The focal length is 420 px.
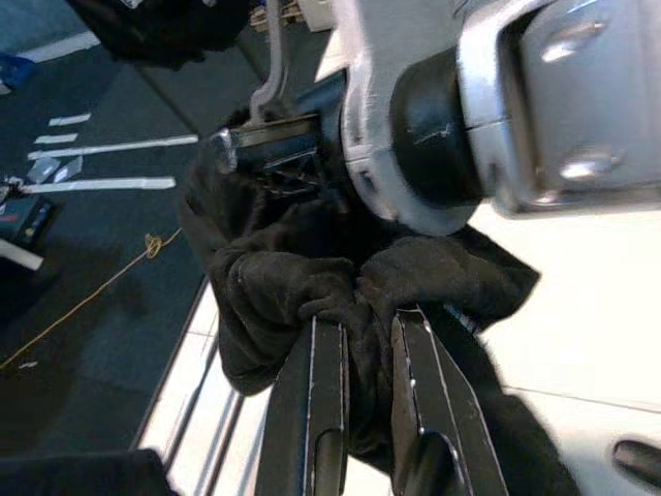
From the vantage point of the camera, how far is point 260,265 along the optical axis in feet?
0.364

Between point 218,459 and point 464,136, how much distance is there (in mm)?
1068

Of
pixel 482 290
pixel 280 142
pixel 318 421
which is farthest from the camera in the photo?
pixel 280 142

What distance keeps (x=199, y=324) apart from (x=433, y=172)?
3.565ft

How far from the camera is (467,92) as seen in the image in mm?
111

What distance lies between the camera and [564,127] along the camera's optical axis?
0.322 ft

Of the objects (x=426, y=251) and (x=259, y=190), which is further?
(x=259, y=190)

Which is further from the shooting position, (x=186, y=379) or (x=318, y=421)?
(x=186, y=379)

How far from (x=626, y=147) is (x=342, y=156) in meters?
0.088

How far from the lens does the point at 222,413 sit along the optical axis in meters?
1.023

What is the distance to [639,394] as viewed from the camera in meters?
0.830

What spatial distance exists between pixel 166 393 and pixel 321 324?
3.722 feet

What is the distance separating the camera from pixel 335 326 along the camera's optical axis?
0.085 metres

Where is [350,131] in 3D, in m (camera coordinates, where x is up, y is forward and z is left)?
(0.039, 0.140, -0.006)

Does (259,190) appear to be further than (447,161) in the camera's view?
Yes

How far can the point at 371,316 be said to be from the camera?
90 millimetres

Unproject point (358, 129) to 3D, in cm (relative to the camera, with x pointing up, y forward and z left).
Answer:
(3.8, 13.6, -0.8)

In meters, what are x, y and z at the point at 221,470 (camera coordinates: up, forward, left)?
(-0.528, 0.982, 0.266)

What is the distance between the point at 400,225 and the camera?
14.8 cm

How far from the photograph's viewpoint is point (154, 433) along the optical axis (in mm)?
1044

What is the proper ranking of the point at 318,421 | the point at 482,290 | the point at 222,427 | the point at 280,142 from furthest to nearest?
1. the point at 222,427
2. the point at 280,142
3. the point at 482,290
4. the point at 318,421

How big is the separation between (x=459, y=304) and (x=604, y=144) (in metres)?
0.048
